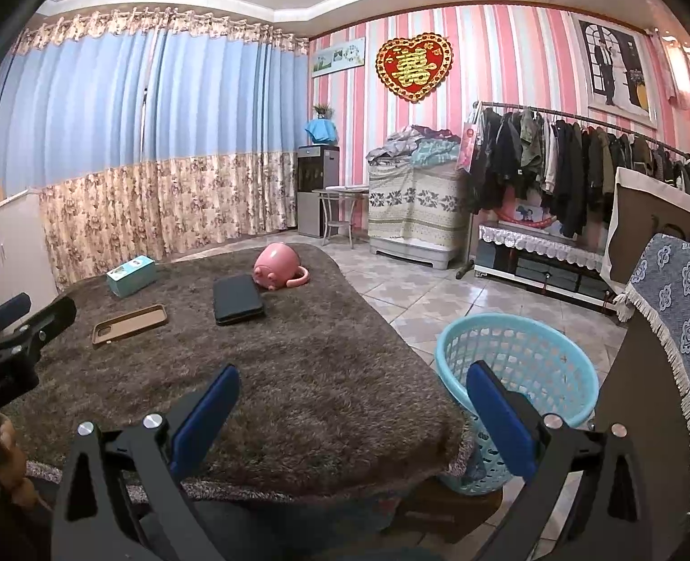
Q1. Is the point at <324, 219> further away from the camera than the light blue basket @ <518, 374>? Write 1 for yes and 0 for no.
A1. 1

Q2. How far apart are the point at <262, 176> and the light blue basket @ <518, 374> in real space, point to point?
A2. 2974 millimetres

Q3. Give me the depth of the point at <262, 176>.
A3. 2790 millimetres

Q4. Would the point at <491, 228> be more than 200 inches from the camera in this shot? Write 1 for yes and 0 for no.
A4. 0

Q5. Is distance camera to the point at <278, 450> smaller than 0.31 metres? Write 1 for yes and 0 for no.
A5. 1

